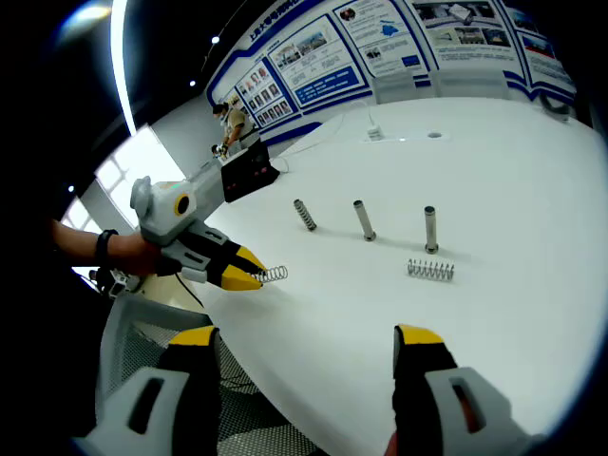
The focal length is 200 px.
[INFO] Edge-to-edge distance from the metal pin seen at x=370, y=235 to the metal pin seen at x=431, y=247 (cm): 7cm
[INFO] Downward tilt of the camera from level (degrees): 33 deg
